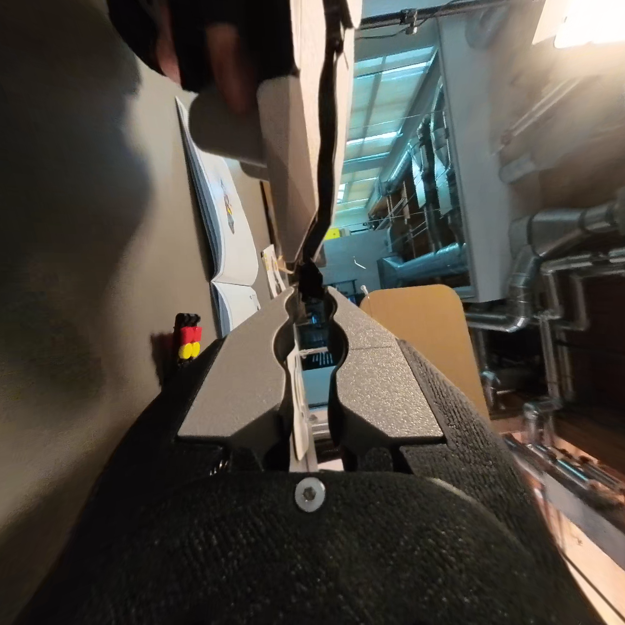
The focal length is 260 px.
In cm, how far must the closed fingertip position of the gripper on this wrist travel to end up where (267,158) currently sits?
7.2

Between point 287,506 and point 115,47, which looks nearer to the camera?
point 287,506

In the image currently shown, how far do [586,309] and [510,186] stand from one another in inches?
53.88

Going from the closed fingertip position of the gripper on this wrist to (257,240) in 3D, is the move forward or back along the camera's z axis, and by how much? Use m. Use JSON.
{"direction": "forward", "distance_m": 0.211}

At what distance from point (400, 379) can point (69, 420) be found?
0.100 metres

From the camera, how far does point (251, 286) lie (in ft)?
0.987

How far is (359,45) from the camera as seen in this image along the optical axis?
9.322 feet

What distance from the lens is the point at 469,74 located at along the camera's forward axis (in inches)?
104.35

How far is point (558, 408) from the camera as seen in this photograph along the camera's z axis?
2502 mm

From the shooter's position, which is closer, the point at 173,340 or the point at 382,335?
the point at 382,335

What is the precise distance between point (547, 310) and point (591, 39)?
2408 mm

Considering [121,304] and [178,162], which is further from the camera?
[178,162]

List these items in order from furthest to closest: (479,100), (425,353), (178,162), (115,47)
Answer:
(479,100), (425,353), (178,162), (115,47)

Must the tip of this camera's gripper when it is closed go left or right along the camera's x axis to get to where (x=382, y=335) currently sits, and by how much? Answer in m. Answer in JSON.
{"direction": "right", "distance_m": 0.026}

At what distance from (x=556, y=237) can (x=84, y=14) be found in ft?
10.142

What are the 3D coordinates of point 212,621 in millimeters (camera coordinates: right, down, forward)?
(-14, 44, 37)

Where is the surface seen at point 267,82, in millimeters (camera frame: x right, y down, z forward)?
(-15, -77, 88)

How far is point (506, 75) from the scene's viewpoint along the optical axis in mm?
2614

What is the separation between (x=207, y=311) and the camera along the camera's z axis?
181 millimetres

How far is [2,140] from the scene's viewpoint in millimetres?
73

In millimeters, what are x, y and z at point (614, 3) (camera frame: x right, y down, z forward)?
(704, -721, 612)

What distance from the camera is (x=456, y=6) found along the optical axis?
2.128ft

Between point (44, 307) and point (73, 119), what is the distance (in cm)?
7.4

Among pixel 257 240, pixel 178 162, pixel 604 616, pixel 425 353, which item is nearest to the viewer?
pixel 178 162

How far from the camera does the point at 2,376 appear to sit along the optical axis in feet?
0.212

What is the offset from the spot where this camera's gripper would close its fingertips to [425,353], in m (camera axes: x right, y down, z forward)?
(0.224, 0.094, 0.367)

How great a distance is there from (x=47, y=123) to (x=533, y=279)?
331.0 cm
